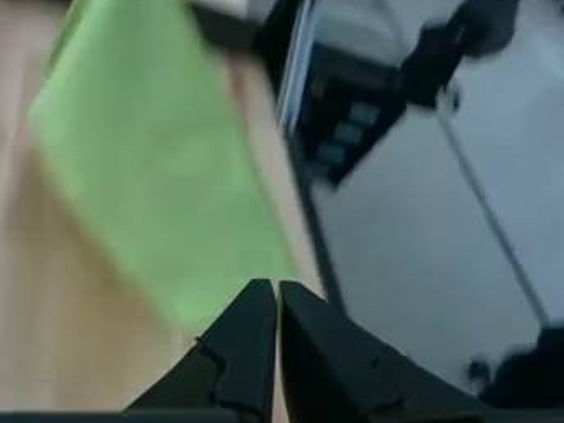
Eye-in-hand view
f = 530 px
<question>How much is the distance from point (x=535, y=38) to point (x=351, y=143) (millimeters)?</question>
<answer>~3968 mm</answer>
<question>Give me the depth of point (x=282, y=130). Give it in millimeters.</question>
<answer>The depth is 600 mm.</answer>
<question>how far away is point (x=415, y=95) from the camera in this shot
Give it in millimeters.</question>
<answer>Estimated at 765 mm.</answer>
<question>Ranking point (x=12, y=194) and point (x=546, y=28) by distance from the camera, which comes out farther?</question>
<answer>I'd go with point (x=546, y=28).</answer>
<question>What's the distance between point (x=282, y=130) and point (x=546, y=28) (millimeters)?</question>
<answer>They're about 4579 mm apart.</answer>
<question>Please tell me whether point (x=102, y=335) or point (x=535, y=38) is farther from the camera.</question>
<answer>Point (x=535, y=38) is further.</answer>
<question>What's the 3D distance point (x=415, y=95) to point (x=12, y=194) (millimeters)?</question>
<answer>Around 565 mm.</answer>
